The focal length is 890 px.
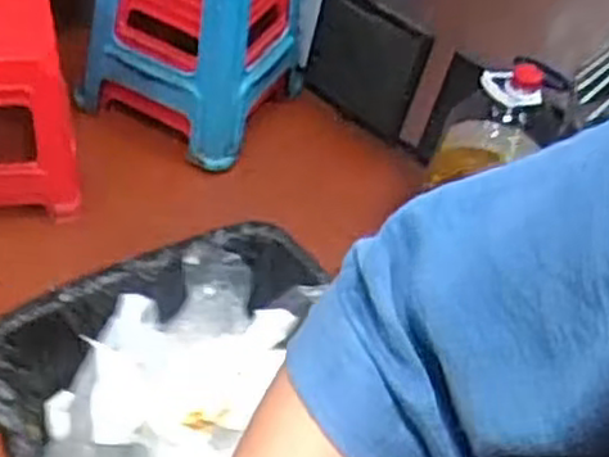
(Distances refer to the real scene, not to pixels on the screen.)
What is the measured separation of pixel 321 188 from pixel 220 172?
0.690ft

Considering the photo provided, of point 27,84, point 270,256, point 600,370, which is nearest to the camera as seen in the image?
point 600,370

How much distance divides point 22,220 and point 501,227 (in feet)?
4.791

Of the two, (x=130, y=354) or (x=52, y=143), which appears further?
(x=52, y=143)

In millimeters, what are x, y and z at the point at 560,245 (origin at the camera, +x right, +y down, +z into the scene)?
(81, 6, 292)

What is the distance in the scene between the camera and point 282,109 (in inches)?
73.04

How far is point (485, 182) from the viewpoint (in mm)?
343

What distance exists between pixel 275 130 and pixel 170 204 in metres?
0.266

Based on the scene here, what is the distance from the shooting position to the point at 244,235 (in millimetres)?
1024

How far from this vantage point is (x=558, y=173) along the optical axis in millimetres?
312

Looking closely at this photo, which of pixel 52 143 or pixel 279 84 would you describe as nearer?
pixel 52 143

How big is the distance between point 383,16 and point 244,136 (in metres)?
0.357

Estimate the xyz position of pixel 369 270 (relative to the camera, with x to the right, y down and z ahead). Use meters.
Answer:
(0.025, 0.016, 0.349)

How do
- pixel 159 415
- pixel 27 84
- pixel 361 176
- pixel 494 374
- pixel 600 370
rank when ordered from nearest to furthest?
pixel 600 370 < pixel 494 374 < pixel 159 415 < pixel 27 84 < pixel 361 176

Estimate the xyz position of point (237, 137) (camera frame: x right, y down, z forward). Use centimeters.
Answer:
(-13.8, -18.3, 181.3)

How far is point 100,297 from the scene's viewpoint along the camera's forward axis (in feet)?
3.059

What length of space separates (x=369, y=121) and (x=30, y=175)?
69.9 centimetres

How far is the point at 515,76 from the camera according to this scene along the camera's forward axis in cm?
157.0

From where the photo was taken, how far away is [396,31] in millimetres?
1799

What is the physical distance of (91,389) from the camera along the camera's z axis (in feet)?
2.661

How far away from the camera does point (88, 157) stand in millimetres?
1652

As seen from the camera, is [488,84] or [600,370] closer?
[600,370]

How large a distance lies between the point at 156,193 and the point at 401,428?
1478mm
